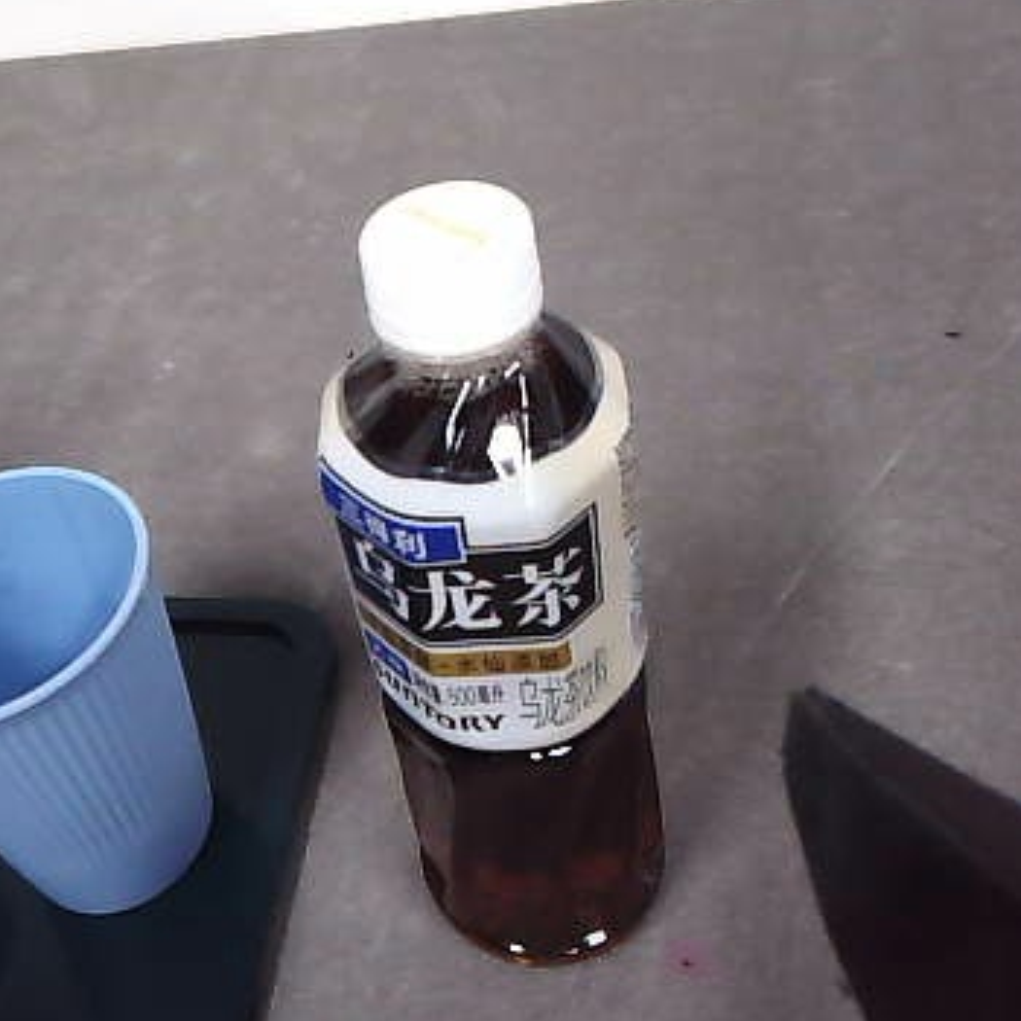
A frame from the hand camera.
(1) Does the dark tea bottle have a width larger than 4.2 cm?
Solution: Yep
(2) What depth does the camera see the dark tea bottle at?
Solution: 23.7 cm
